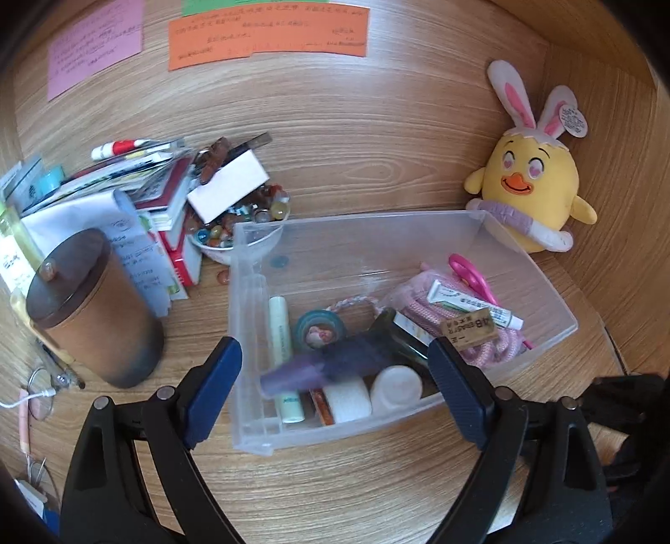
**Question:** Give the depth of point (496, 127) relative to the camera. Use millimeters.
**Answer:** It's roughly 295 mm from the lens.

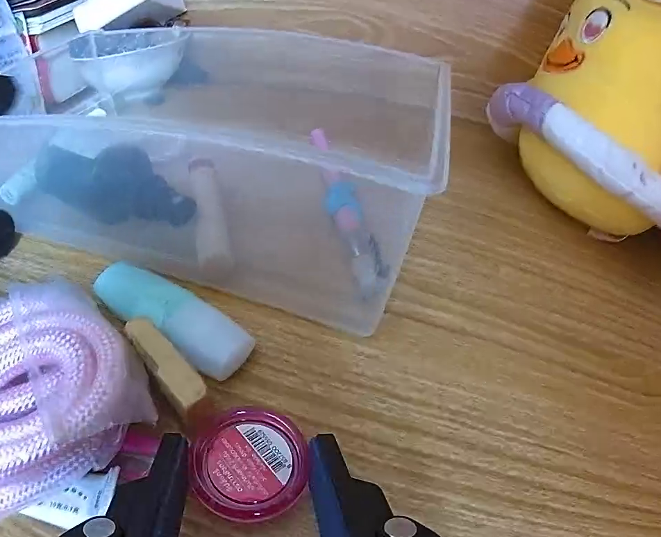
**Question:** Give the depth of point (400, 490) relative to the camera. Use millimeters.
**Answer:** It's roughly 121 mm from the lens.

